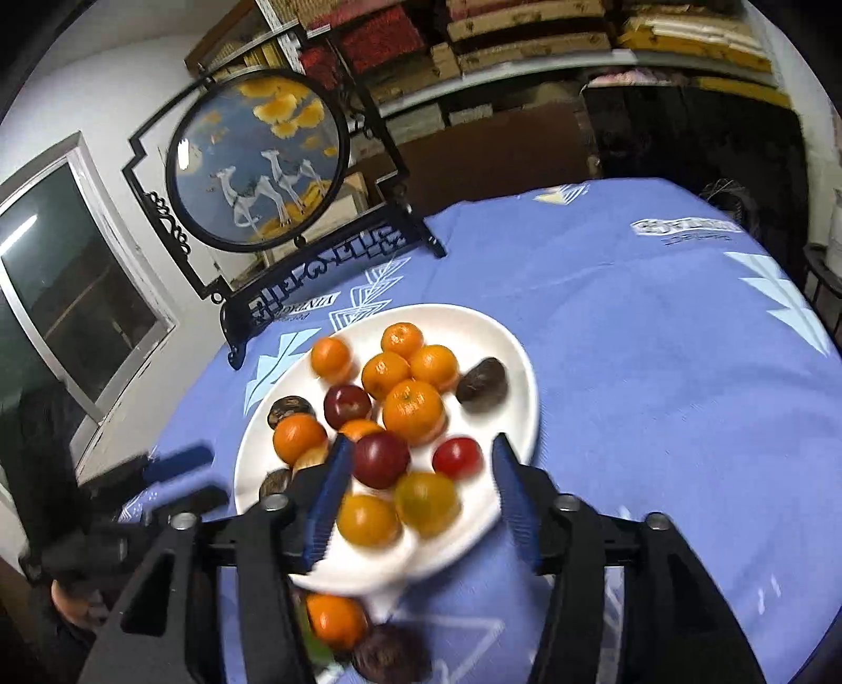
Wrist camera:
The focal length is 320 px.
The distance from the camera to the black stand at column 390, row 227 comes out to 0.503 m.
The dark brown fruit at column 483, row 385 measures 0.039 m across.
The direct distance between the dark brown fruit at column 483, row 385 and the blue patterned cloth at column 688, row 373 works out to 0.157 m.
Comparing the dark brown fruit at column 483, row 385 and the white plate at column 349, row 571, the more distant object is the dark brown fruit.
